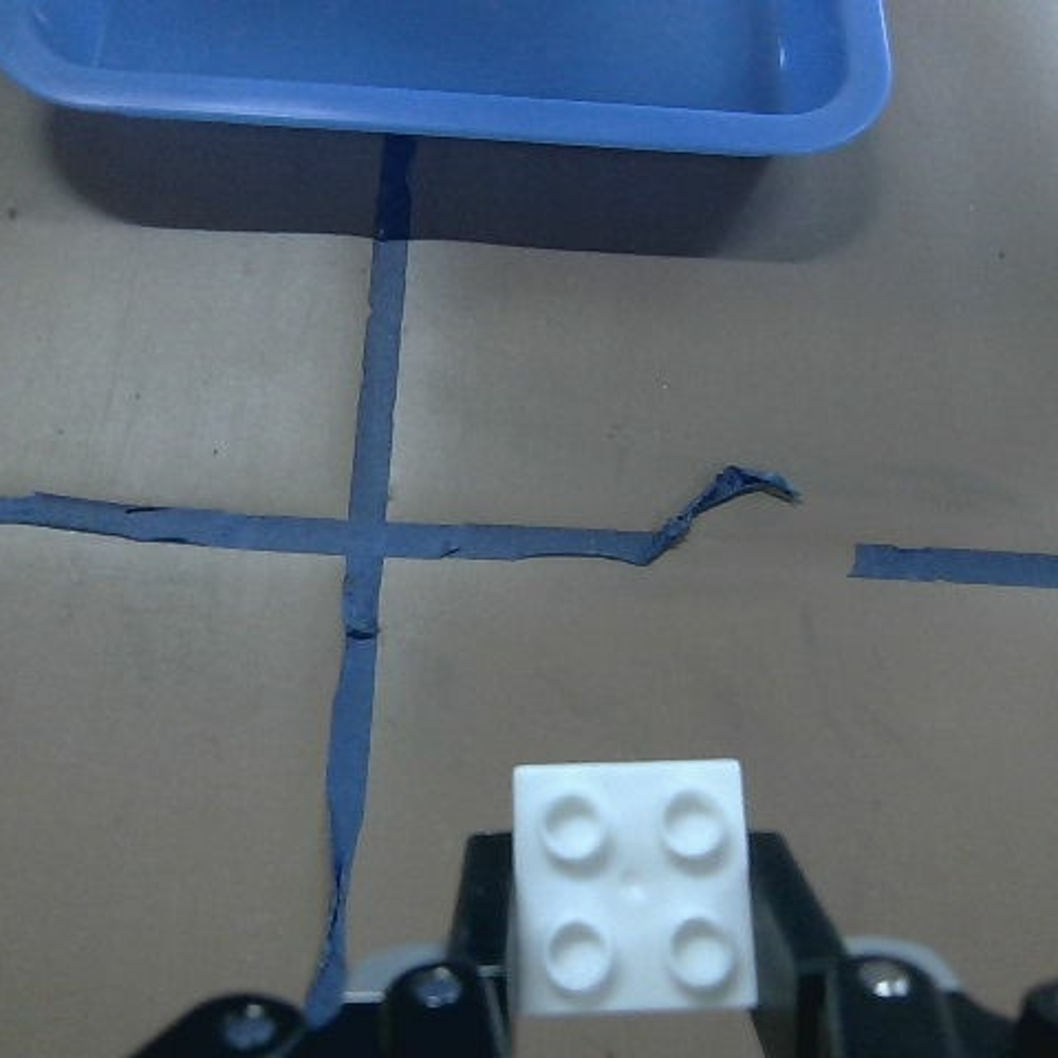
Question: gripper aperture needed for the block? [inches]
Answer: 1.2 in

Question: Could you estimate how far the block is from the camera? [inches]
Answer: 5.5 in

